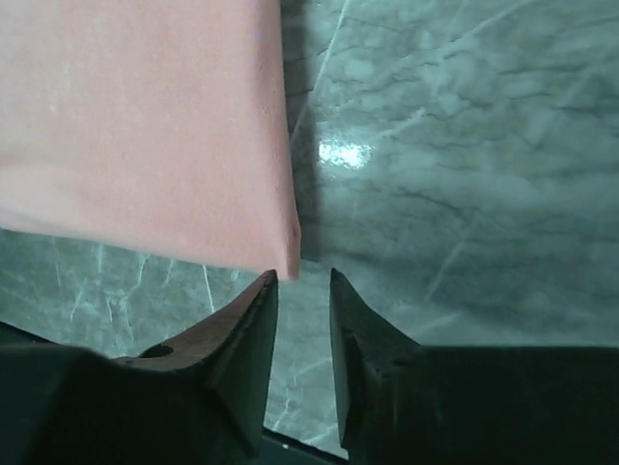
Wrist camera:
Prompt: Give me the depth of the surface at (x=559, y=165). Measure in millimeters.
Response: Around 123 millimeters.

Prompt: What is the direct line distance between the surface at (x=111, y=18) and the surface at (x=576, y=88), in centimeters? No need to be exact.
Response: approx 16 centimeters

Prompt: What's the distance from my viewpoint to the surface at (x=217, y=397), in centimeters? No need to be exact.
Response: 7 centimeters from the camera.

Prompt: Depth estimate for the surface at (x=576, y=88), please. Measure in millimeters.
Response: 113 millimeters.

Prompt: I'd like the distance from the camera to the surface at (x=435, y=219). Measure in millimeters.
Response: I'd say 146 millimeters.

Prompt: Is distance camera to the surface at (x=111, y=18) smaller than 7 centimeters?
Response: no

